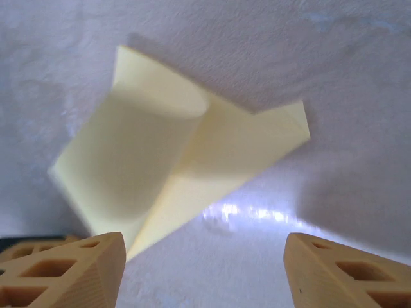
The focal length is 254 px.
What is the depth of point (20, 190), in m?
0.199
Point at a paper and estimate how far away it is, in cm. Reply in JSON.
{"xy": [186, 154], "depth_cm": 11.4}
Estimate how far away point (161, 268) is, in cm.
15.2
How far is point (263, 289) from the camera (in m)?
0.123
